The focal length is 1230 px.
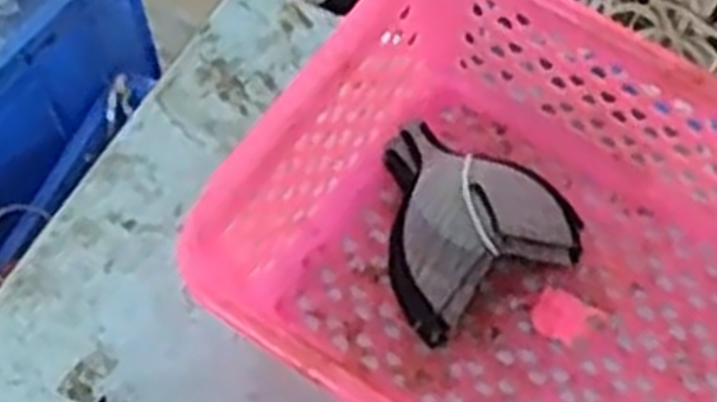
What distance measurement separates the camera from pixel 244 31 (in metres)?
0.819

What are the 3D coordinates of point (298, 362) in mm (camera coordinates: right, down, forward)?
(-30, 81, 609)

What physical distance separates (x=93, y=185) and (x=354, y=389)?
9.93 inches

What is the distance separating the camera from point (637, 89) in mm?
731

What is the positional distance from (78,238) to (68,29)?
27.80 inches

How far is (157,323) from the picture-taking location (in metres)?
0.725

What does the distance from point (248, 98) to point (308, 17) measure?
0.070m

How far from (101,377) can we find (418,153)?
227 mm

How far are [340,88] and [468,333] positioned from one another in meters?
0.162

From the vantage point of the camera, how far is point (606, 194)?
0.761m

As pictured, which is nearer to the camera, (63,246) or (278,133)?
(278,133)

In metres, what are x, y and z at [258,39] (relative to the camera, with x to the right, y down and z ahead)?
(-0.066, -0.106, 0.816)

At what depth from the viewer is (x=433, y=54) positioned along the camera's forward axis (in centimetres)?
76.8

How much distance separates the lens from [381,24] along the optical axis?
2.327 feet

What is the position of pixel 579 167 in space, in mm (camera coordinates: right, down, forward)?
(138, -21, 768)

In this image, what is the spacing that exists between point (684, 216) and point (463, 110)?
0.506 ft

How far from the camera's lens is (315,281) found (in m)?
0.736

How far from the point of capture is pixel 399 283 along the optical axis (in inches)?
27.86

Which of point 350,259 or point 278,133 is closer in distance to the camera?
point 278,133

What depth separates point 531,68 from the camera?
2.503 ft
